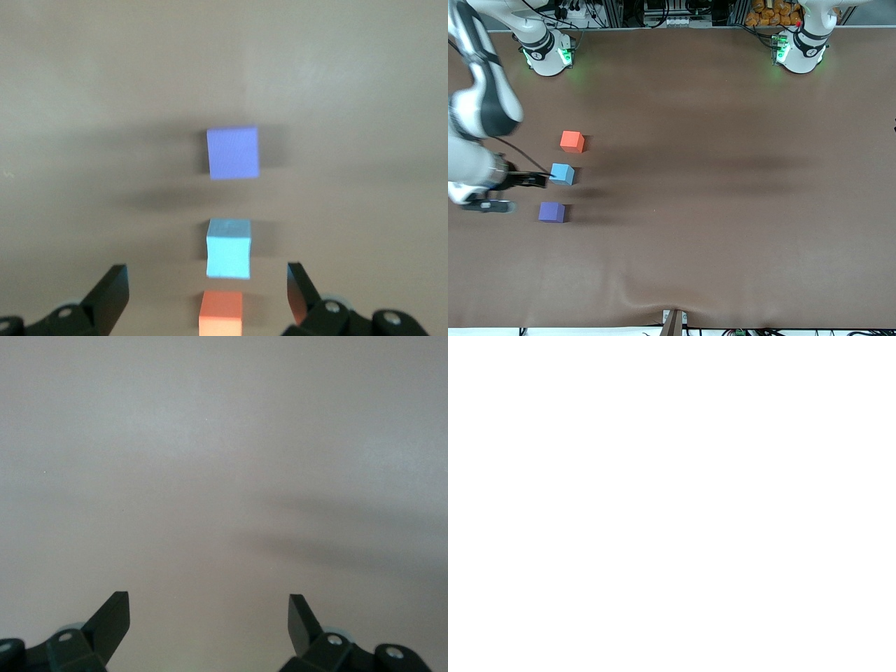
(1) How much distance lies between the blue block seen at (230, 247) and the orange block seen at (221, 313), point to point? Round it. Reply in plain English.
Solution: Close to 12 cm.
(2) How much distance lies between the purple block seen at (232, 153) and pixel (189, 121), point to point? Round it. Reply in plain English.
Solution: Close to 9 cm.
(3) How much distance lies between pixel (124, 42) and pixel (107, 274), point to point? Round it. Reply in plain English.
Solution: Close to 33 cm.
